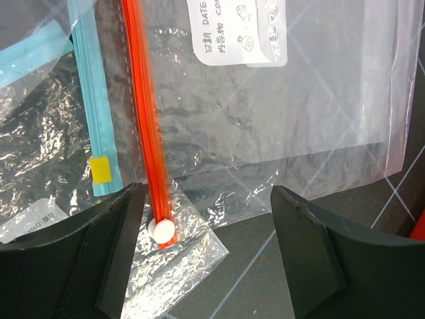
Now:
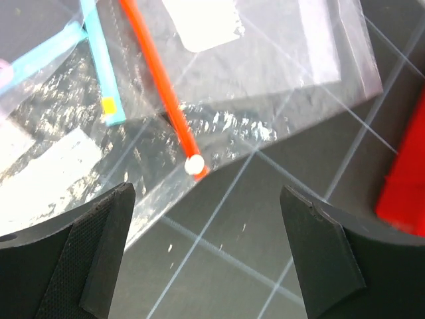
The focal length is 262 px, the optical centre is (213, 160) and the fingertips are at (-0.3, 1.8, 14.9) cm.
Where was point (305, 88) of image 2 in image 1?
[337, 149]
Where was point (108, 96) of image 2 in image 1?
[101, 155]
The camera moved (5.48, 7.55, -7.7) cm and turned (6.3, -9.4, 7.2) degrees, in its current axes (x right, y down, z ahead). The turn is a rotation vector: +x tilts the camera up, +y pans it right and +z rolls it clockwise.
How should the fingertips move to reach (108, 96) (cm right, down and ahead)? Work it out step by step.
Match in image 1: (101, 155)
Lens distortion: small
Without the rotation = (101, 155) rotated by (-6.3, 9.4, -7.2) degrees = (150, 194)
Shift in y = 194 - 96 = 98 px
Pixels from centre = 194 - 160 = 34 px
Depth = (focal length * move down - pixels from centre * move ahead) / shift = (262 * 7.55 - 34 * (-7.7)) / 98 = (1978.1 - (-261.8)) / 98 = 2239.9 / 98 = 22.9 cm
Right of the camera = (x - centre x) * depth / focal length = (108 - 213) * 22.9 / 262 = -9.2 cm
Down from the camera = (y - centre y) * depth / focal length = (96 - 160) * 22.9 / 262 = -5.6 cm
From the fingertips = (right, down, depth) - fingertips = (-9.2, -5.6, 22.9) - (-0.3, 1.8, 14.9) = (-8.9, -7.4, 8.0) cm
Is that point where the fingertips would close? no
